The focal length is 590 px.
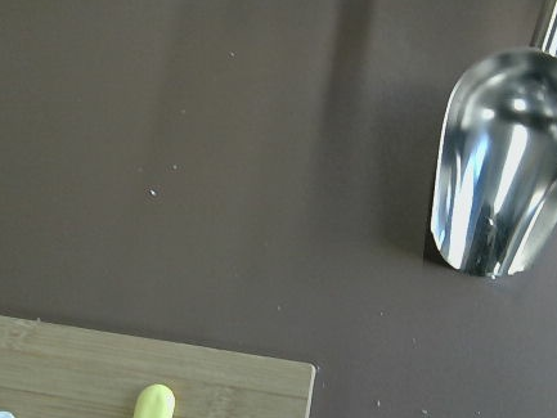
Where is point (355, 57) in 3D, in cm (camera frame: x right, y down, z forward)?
(5.8, -11.4, 44.3)

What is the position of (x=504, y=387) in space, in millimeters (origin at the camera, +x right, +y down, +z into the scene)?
(143, 113, 365)

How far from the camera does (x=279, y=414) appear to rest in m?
0.357

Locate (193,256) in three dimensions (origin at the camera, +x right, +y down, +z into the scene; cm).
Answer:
(-5.7, 3.2, 40.9)

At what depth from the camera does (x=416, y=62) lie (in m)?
0.438

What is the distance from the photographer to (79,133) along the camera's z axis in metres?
0.443

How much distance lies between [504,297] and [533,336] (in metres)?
0.030

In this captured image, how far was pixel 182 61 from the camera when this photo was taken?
0.454 metres

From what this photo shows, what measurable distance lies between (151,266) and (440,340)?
198 millimetres

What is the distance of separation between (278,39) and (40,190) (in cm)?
20.4

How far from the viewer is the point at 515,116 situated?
0.388 meters

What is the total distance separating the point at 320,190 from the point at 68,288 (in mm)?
181

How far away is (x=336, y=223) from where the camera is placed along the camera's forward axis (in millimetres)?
407

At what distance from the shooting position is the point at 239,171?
0.424m

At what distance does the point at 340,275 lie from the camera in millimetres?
396

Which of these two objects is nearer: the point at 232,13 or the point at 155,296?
the point at 155,296

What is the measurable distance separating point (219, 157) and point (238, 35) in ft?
0.328

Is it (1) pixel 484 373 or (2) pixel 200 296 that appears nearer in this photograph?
(1) pixel 484 373

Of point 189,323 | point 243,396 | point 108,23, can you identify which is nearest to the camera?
point 243,396

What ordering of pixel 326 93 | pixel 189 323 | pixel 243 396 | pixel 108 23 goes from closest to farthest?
pixel 243 396, pixel 189 323, pixel 326 93, pixel 108 23

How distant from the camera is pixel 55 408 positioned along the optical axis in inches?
14.61

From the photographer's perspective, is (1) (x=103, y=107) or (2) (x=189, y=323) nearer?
(2) (x=189, y=323)

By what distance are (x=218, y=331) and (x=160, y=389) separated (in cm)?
5.2
